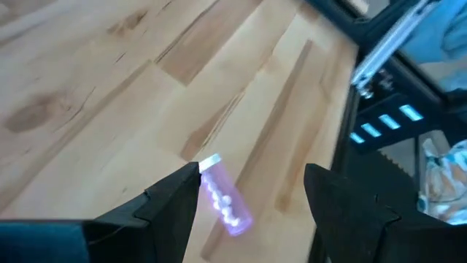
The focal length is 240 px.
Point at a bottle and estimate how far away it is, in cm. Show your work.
Pixel: (222, 196)
Endpoints: (204, 160), (243, 232)
Apparent size = √((243 − 204)² + (232 − 160)²) = 82 px
Actual size ≈ 6.7 cm
Depth = focal length × actual size ÷ apparent size = 240 × 6.7 ÷ 82 = 19.6 cm
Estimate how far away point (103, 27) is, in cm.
21.4
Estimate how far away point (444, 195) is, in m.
1.950
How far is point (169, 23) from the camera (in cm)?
25.0
